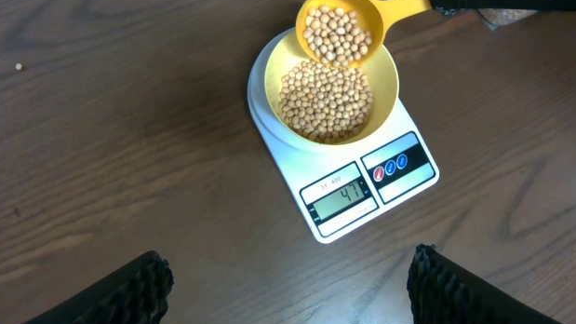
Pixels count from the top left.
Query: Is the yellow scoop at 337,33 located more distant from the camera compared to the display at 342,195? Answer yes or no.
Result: no
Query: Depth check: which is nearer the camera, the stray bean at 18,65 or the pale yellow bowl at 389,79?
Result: pale yellow bowl
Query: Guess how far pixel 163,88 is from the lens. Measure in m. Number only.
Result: 0.348
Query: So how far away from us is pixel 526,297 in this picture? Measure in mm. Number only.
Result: 316
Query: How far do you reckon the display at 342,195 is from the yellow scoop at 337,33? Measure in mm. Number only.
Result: 158
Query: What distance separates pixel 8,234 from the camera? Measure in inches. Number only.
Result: 12.2
